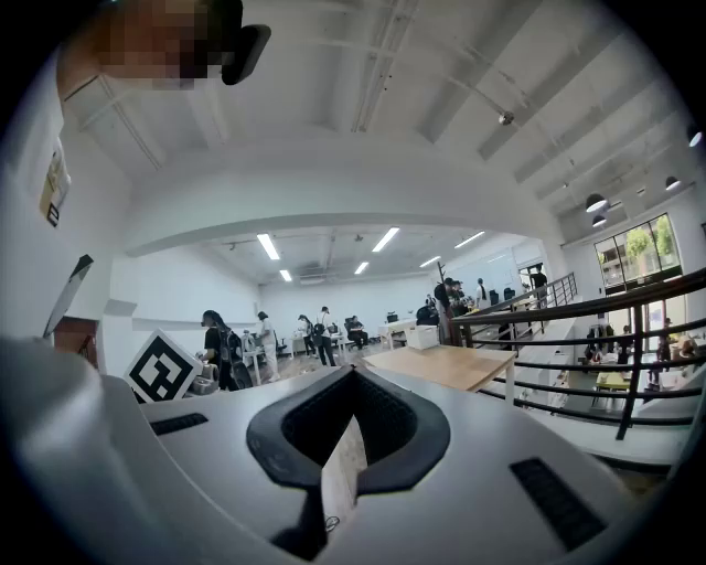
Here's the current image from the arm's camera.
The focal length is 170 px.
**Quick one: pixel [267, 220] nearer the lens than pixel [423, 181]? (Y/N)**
Y

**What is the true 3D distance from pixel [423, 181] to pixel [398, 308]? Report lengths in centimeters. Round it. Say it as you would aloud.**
five hundred seven centimetres

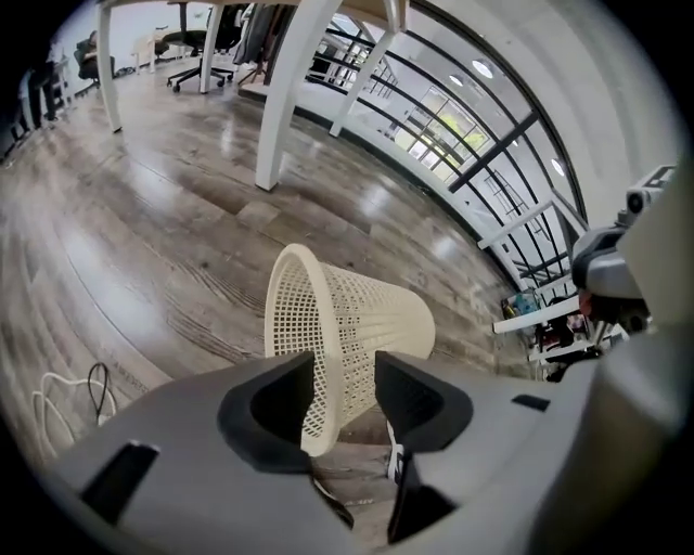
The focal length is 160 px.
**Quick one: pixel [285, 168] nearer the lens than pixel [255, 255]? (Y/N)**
N

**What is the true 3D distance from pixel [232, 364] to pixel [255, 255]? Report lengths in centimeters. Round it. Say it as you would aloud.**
twenty-five centimetres

